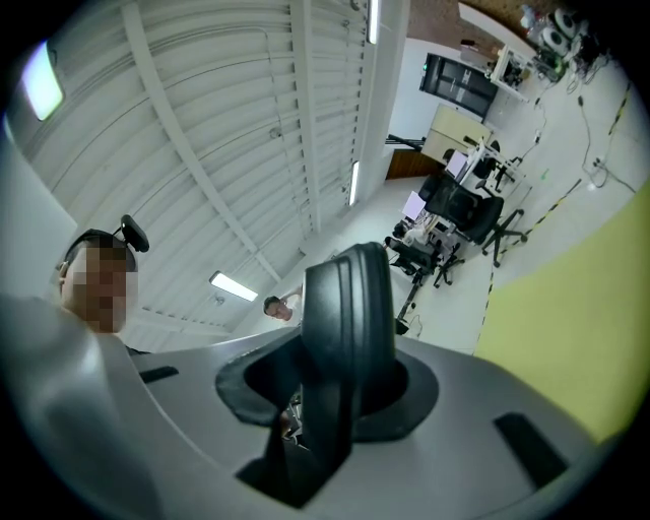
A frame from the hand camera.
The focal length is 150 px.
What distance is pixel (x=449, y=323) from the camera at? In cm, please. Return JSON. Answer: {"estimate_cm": 144.3}
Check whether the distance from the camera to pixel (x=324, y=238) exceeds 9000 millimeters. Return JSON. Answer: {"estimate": false}
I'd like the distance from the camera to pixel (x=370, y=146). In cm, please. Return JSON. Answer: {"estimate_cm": 334.5}
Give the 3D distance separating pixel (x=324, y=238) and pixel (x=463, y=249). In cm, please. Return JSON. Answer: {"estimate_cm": 314.3}
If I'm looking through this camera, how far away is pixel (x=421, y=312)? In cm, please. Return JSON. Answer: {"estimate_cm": 234.1}
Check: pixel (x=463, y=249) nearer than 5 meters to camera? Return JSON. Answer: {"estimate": true}
